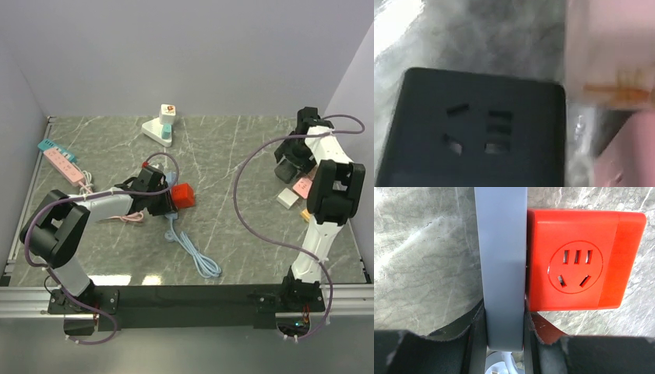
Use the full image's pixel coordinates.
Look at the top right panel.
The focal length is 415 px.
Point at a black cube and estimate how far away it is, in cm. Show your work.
Location: (471, 167)
Endpoints: (381, 162), (563, 186)
Size in the image = √((563 − 381)² + (186 − 162)²) = 184 px
Real size ≈ 5.7 cm
Distance = focal length × real size / size in the image = 415 × 5.7 / 184 = 12.9 cm
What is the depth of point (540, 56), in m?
0.17
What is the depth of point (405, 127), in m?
0.13
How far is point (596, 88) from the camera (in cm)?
11.9
